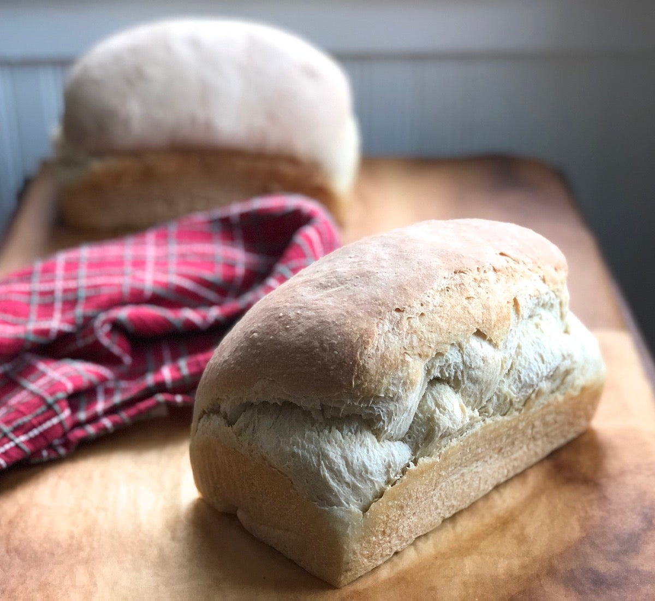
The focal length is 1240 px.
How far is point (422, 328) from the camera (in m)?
0.62
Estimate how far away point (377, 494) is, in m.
0.61
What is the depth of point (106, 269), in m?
0.85
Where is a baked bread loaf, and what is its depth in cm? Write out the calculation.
Position in the image: (393, 390)
Opposite edges: (207, 498), (564, 288)
Span in the image = √((564 − 207)² + (498 − 288)²) = 414 px
Physical span ≈ 21.0 cm
Distance from the camera = focal length × physical span / span in the image = 1240 × 21.0 / 414 = 62.9 cm
